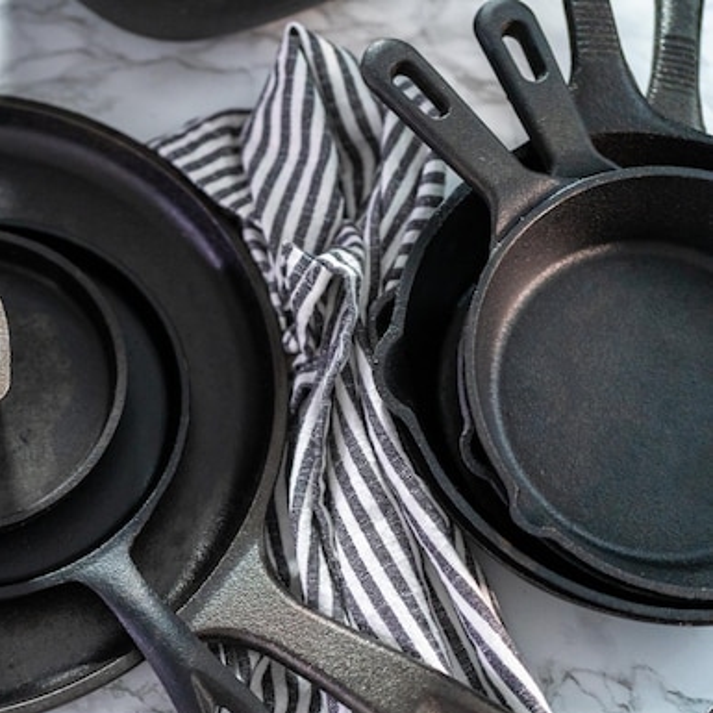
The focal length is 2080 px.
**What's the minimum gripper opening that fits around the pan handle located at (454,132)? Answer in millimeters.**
24

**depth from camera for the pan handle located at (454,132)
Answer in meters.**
0.938

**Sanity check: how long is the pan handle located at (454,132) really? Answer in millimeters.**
103

